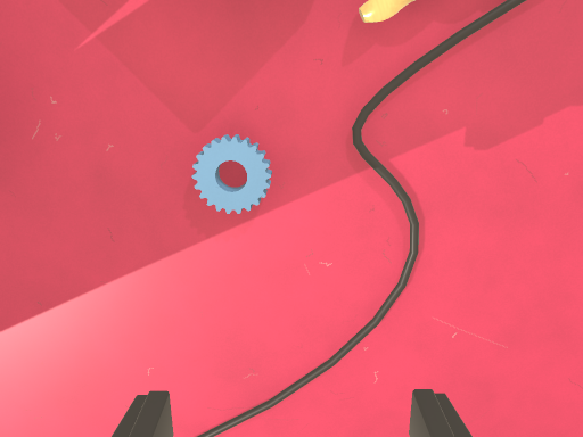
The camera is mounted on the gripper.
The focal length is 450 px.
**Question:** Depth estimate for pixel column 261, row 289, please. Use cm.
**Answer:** About 21.6 centimetres

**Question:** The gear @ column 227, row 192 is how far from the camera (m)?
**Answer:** About 0.193 metres

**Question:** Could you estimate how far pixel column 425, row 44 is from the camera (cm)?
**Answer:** About 18.0 centimetres

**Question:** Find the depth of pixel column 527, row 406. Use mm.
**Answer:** About 232 millimetres

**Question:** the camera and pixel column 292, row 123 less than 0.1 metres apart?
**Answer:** No

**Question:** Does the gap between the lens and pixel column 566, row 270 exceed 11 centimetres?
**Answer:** Yes

